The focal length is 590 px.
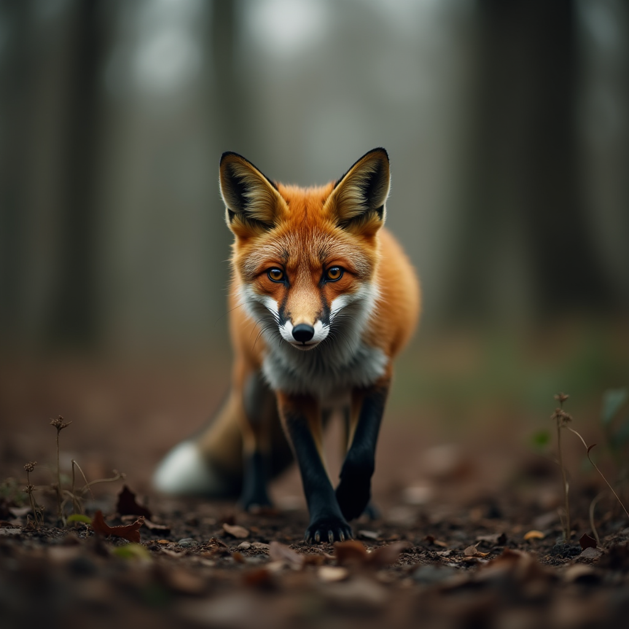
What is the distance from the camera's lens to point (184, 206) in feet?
44.8

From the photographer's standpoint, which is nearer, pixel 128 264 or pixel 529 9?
pixel 529 9

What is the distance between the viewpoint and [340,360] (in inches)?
128

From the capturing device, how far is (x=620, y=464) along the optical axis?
325cm

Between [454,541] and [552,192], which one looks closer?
[454,541]

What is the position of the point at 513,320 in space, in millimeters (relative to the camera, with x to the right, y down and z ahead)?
(2606, 76, 7707)

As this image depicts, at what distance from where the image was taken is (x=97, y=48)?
9.21 metres

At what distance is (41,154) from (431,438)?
7684mm

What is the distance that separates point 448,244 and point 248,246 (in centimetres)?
571

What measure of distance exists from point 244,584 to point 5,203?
10530 millimetres

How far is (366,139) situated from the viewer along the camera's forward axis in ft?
53.0

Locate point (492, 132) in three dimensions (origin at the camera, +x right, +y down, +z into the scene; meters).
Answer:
(2.39, -2.44, 7.91)

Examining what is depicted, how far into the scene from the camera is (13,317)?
34.6 ft

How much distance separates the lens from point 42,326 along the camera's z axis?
32.2 feet

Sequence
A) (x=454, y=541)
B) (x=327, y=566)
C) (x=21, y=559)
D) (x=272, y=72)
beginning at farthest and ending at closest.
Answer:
(x=272, y=72)
(x=454, y=541)
(x=327, y=566)
(x=21, y=559)

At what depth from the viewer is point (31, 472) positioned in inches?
169

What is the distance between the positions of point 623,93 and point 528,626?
26.6 ft

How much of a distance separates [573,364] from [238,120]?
6.66 meters

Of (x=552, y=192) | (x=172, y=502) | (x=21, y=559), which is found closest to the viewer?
(x=21, y=559)

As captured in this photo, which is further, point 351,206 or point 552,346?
point 552,346

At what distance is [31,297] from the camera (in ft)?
33.4

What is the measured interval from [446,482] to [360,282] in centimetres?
298

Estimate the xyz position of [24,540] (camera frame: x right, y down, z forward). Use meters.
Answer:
(-1.06, 0.83, 2.16)
